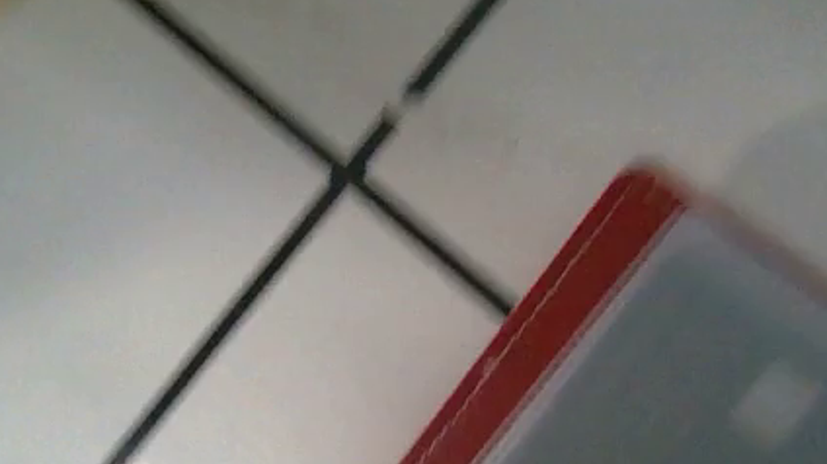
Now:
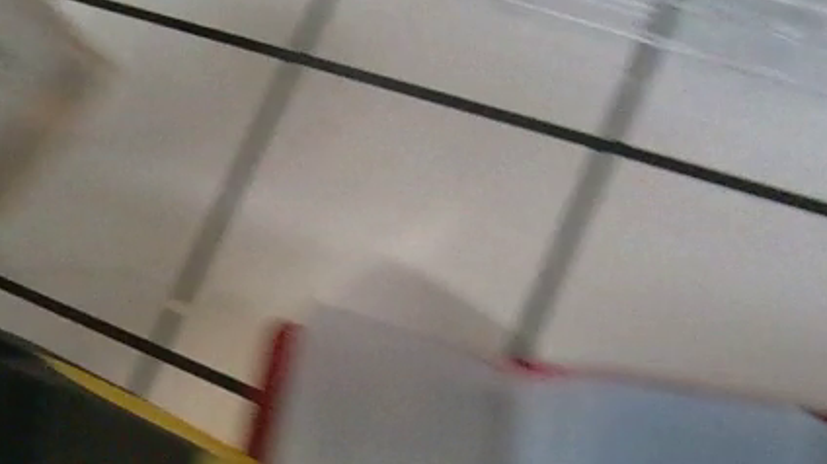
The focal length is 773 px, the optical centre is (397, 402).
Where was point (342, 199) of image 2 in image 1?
[753, 0]
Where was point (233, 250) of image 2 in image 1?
[525, 35]
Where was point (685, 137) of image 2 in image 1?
out of view
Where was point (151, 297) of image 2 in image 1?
[361, 75]
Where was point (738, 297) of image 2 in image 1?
out of view
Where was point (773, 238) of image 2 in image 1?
out of view
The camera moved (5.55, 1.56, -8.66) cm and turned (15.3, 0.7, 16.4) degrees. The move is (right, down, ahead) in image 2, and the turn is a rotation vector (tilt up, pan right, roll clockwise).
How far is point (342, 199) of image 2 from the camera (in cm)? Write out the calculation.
In image 1: (753, 0)
Lens distortion: small
Corrected for the turn = (753, 0) rotated by (-15.3, -0.7, -16.4) degrees = (619, 163)
Shift in x = 619 - 342 = 277 px
Pixels from centre = 619 - 397 = 222 px
Depth = (focal length · move right - pixels from centre · move ahead) / shift = (773 · 5.55 - 222 · (-8.66)) / 277 = (4290.15 - (-1922.52)) / 277 = 6212.67 / 277 = 22.4 cm
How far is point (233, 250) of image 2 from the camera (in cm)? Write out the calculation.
In image 1: (525, 35)
Lens distortion: small
Corrected for the turn = (525, 35) rotated by (-15.3, -0.7, -16.4) degrees = (433, 245)
Shift in x = 433 - 233 = 200 px
Pixels from centre = 433 - 397 = 36 px
Depth = (focal length · move right - pixels from centre · move ahead) / shift = (773 · 5.55 - 36 · (-8.66)) / 200 = (4290.15 - (-311.76)) / 200 = 4601.91 / 200 = 23.0 cm
